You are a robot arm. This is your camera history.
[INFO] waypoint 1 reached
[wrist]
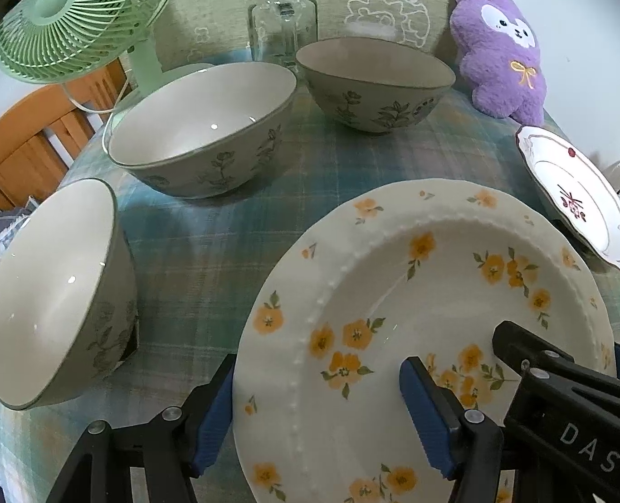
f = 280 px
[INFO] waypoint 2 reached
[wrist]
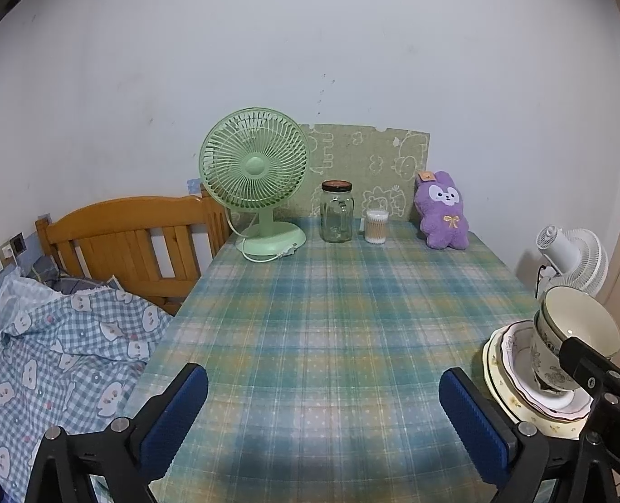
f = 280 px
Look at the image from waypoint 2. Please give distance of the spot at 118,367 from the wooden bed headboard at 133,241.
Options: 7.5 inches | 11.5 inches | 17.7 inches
17.7 inches
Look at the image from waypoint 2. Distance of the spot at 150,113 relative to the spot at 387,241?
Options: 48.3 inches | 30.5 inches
30.5 inches
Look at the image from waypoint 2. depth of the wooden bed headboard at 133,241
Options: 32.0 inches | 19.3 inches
32.0 inches
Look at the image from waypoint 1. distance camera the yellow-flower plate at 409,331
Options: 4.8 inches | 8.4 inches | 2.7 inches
4.8 inches
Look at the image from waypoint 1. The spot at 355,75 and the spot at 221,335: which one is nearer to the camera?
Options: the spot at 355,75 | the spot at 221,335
the spot at 221,335
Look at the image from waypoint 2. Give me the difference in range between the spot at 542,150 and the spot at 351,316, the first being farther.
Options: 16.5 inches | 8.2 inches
8.2 inches
